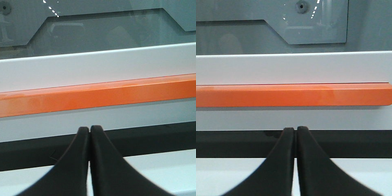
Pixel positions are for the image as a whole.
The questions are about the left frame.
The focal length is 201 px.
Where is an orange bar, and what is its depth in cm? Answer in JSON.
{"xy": [94, 95], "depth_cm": 21.9}
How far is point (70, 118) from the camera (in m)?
0.25
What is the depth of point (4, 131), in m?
0.26
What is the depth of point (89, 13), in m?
0.91
